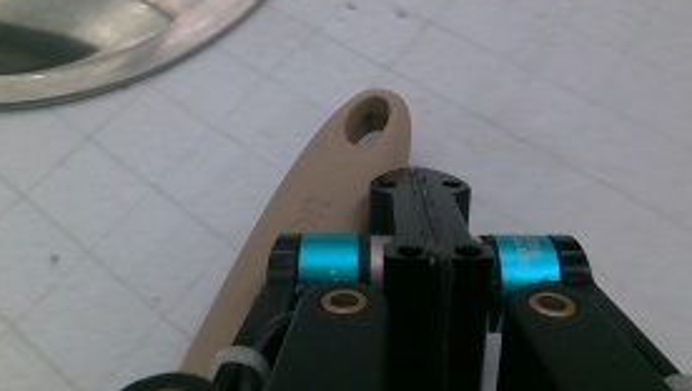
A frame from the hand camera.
**Question:** How much greater is the camera distance to point x=204, y=119 than to point x=146, y=309 (centimetres)? Leave out the unit.
**Answer:** 2

**Question:** Which one's nearer, point x=397, y=68 or point x=181, y=324?
**Answer:** point x=181, y=324

**Question:** how far away is point x=131, y=159 from the camera in this shot
Answer in centimetres. Leave out the unit.
**Answer:** 13

**Question:** Can you measure point x=397, y=68 to point x=204, y=119 (centimetres)? Leave out the unit.
**Answer:** 5

**Question:** Report the depth value at point x=76, y=276. Answer in centimetres. Leave out the unit.
**Answer:** 12

**Question:** Report the depth value at point x=507, y=71. Answer in centimetres. Leave out the unit.
**Answer:** 14

